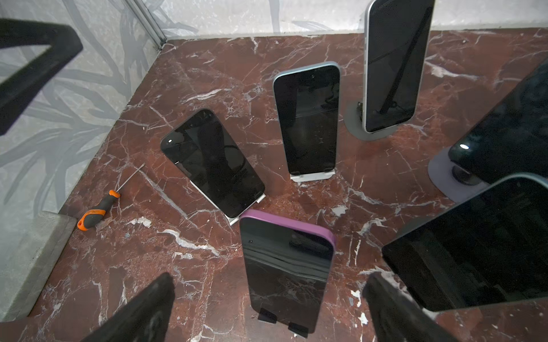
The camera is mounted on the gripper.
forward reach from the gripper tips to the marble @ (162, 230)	7.6 inches
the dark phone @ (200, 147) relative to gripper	left: 3.2 inches, then up: 0.4 inches, then forward: 6.1 inches
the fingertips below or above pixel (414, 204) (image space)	below
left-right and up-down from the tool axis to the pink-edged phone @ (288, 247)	right: 0.6 inches, then down: 0.9 inches
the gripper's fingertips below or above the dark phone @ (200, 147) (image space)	below
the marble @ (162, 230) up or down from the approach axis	down
